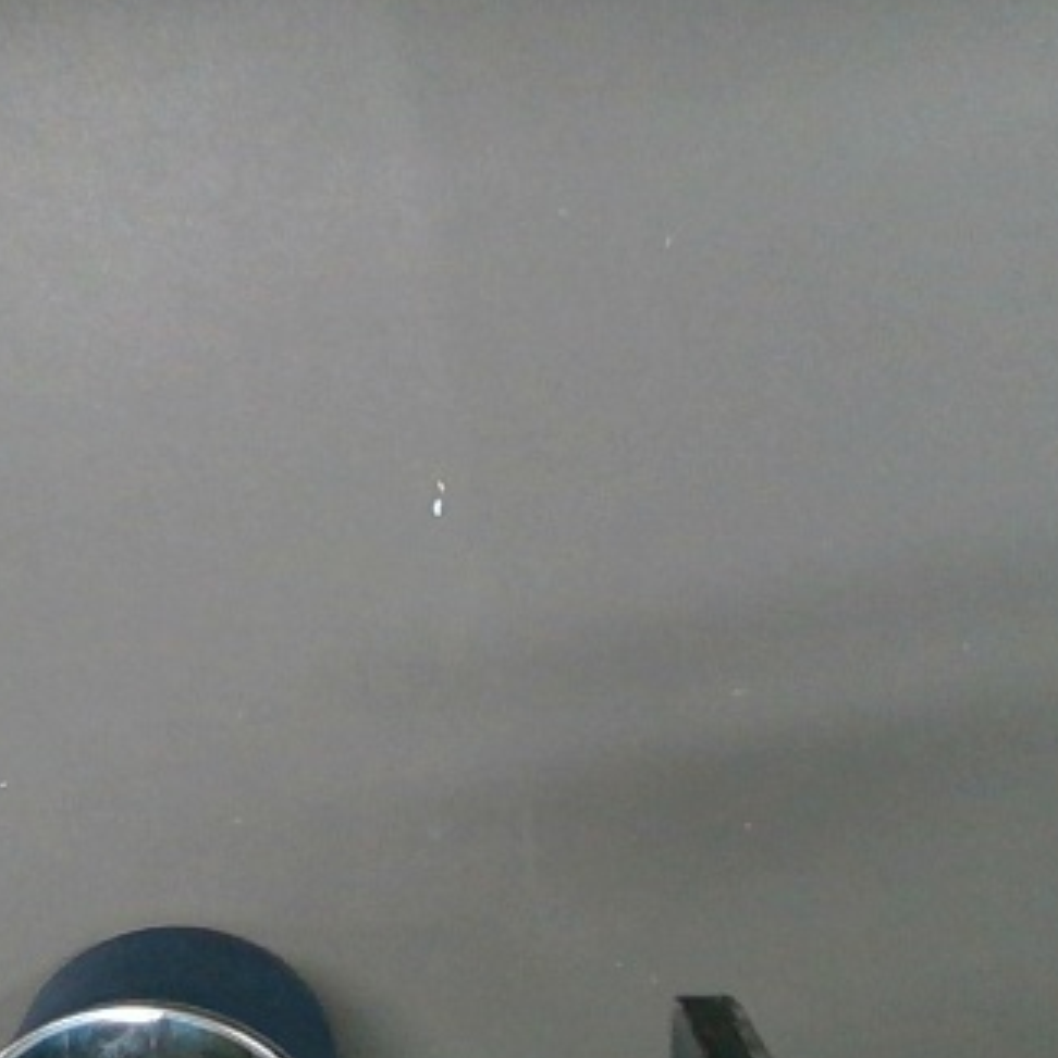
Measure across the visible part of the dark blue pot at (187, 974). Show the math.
Actual size ≈ 12.9 cm
Edge pixels: (64, 966), (331, 1032)
Size in the image = sqrt((331 - 64)^2 + (1032 - 966)^2) = 275 px
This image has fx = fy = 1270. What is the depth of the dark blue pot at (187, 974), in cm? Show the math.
Depth = focal length * actual size / size in the image = 1270 * 12.9 / 275 = 59.6 cm
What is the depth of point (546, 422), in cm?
55.8
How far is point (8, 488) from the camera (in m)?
0.56
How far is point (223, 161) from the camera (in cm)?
53.4
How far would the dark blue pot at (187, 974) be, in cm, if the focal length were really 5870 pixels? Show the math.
Depth = focal length * actual size / size in the image = 5870 * 12.9 / 275 = 275.4 cm
